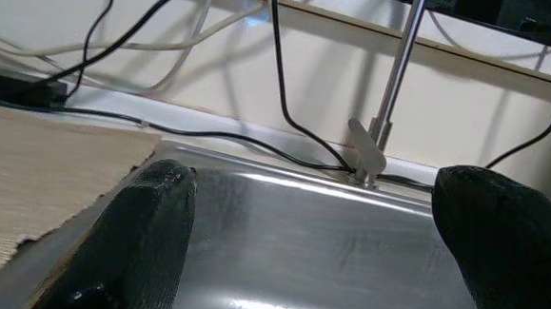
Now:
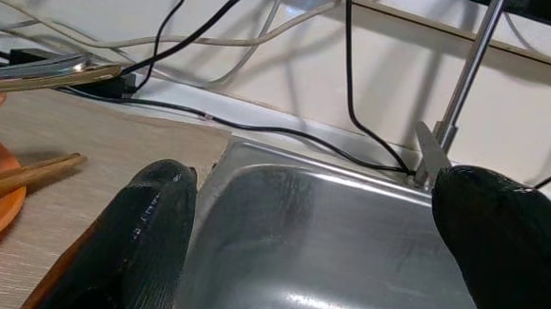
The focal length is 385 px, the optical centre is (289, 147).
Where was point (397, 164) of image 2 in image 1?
[338, 163]
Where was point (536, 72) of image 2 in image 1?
[465, 68]
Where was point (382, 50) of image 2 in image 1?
[319, 52]
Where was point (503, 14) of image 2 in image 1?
[428, 13]
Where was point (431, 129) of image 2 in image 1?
[366, 126]
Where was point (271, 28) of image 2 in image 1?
[202, 30]
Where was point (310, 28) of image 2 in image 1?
[246, 31]
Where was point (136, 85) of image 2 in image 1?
[67, 93]
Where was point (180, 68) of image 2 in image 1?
[114, 76]
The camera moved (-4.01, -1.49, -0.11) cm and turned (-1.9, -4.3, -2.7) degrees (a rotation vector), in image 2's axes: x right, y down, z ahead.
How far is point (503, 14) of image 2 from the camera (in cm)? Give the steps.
Match in image 1: (428, 13)
Lens distortion: small
With the camera's turn undone = (428, 13) rotated by (1.9, 4.3, 2.7) degrees = (470, 2)
Shift in x = 470 - 503 = -33 px
Pixels from centre = 470 - 289 = 181 px
Depth = (focal length * move right - pixels from centre * move ahead) / shift = (385 * (-4.01) - 181 * (-0.11)) / (-33) = (-1543.85 - (-19.91)) / (-33) = -1523.94 / (-33) = 46.2 cm
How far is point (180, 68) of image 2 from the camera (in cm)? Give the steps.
Match in image 1: (114, 76)
Lens distortion: small
With the camera's turn undone = (114, 76) rotated by (1.9, 4.3, 2.7) degrees = (150, 58)
Shift in x = 150 - 180 = -30 px
Pixels from centre = 150 - 289 = -139 px
Depth = (focal length * move right - pixels from centre * move ahead) / shift = (385 * (-4.01) - (-139) * (-0.11)) / (-30) = (-1543.85 - 15.29) / (-30) = -1559.14 / (-30) = 52.0 cm
